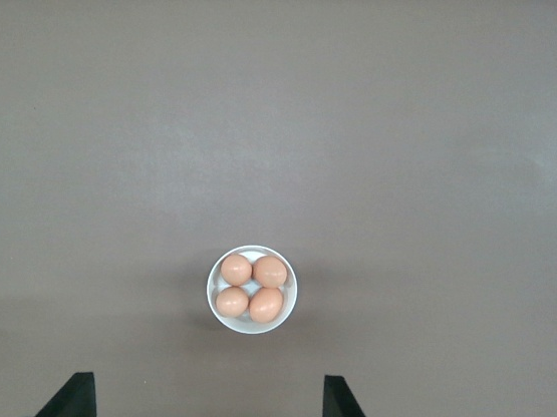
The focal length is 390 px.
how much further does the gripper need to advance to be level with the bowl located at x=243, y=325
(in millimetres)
357 mm

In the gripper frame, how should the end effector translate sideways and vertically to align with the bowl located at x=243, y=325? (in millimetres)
21 mm to the right, then 95 mm down

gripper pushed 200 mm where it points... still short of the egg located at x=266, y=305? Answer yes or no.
yes

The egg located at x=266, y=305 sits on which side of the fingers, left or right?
right

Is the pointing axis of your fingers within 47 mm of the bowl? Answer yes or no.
no

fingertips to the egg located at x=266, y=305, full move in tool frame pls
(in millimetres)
52 mm to the right, then 65 mm down, then 349 mm forward

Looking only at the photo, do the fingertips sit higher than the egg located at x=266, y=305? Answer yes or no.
no

